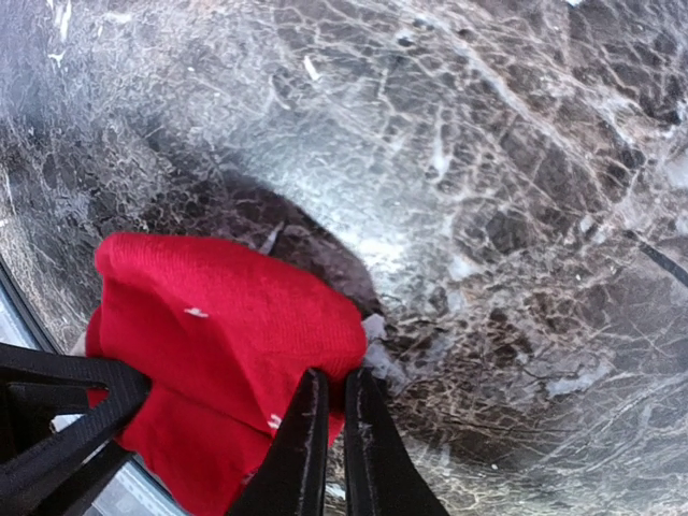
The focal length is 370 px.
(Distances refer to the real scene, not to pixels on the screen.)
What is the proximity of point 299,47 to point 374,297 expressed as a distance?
0.055 metres

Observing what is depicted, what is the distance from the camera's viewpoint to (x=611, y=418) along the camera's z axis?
2.50 inches

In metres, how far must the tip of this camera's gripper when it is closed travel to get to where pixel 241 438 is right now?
0.030

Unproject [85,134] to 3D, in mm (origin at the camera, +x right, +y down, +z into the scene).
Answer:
(-94, -46, 112)

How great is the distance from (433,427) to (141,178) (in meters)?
0.110

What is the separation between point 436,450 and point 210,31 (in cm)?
12.3

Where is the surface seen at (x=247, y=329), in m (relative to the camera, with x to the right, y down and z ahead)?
(-0.021, 0.017, 0.086)

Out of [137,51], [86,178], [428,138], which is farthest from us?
[86,178]

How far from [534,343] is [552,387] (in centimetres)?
1.3

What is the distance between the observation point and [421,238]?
2.73 inches

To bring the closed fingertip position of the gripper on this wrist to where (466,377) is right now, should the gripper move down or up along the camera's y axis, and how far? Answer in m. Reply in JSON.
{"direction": "up", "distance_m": 0.025}

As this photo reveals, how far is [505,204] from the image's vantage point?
60 mm

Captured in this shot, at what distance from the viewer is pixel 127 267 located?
9.5 centimetres

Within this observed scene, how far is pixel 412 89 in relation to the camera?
61mm

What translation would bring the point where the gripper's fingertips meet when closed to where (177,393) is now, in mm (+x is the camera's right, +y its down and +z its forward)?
(-52, -7, 15)

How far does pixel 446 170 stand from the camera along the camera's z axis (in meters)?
0.063

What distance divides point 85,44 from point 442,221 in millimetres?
140

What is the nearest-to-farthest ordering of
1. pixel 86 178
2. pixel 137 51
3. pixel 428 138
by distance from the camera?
pixel 428 138, pixel 137 51, pixel 86 178

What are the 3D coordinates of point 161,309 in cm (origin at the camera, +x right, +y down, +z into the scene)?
(-5.1, 1.5, 10.1)

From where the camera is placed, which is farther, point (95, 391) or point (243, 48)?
point (95, 391)

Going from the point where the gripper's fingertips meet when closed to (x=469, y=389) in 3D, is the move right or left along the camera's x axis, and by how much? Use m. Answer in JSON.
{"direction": "right", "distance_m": 0.030}

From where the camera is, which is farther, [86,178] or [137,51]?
[86,178]

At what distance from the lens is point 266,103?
75 mm

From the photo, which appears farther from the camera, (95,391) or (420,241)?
(95,391)

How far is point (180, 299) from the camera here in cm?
9.2

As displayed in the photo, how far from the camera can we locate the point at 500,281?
0.213ft

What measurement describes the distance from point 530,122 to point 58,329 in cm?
24.7
